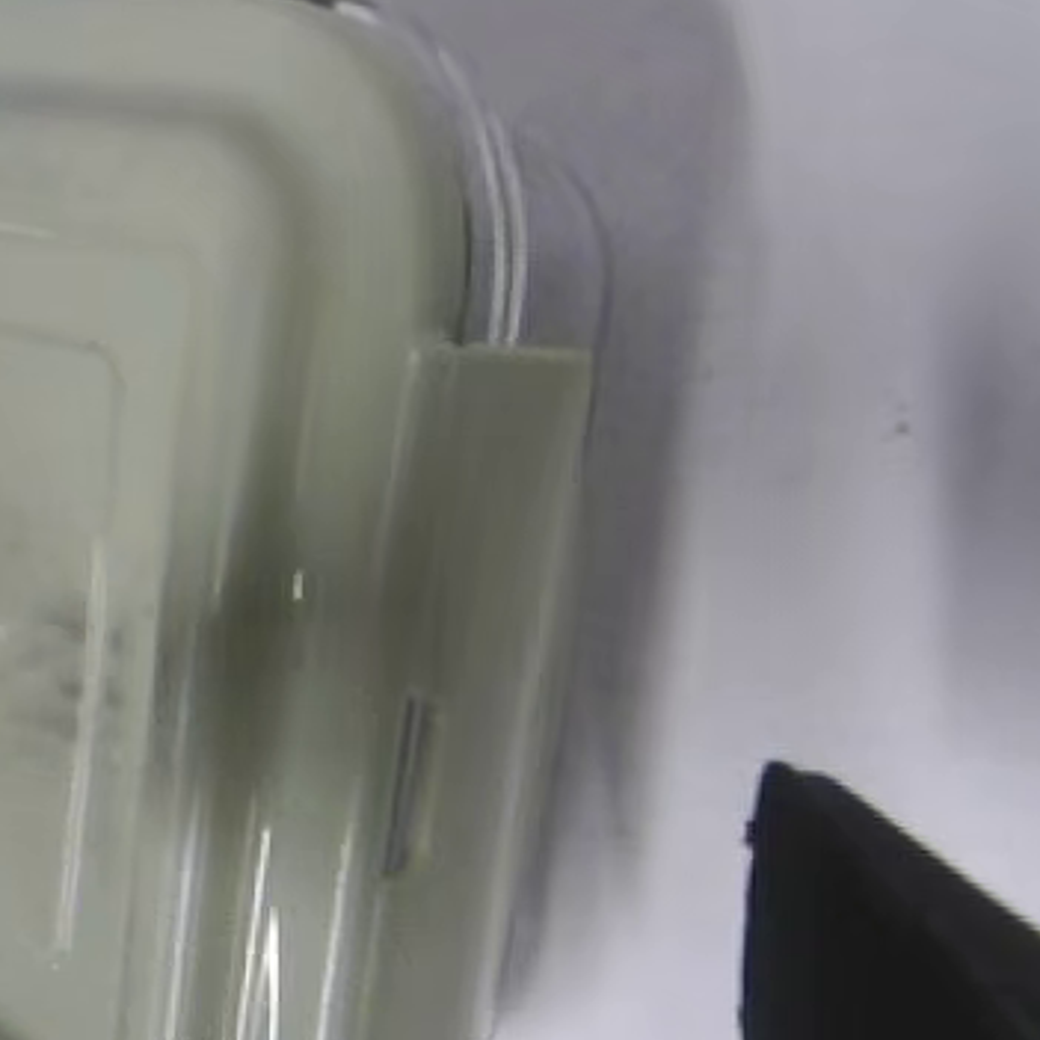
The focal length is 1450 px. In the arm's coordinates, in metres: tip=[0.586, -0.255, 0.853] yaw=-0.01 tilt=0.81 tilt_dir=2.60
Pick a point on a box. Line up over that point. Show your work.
Box: pixel (182, 656)
Going straight down, the gripper lands at: (518, 818)
Gap right in the image ≈ -0.024 m
Gap up in the image ≈ 0.016 m
Image right, in the arm's axes = (cos(yaw), sin(yaw)) = (cos(-0.01), sin(-0.01)) = (1.000, -0.010)
Image up, in the arm's axes = (-sin(yaw), cos(yaw)) = (0.010, 1.000)
Move = gap right × image right + gap up × image up = -0.024 × (1.000, -0.010) + 0.016 × (0.010, 1.000) = (-0.024, 0.016) m
Goal = tip + move = (0.586, -0.255) + (-0.024, 0.016) = (0.562, -0.239) m
Length of the move = √((-0.024)² + 0.016²) = 0.029 m
Lined up before moving (within 0.02 m)? 0.029 ≥ 0.02, so no
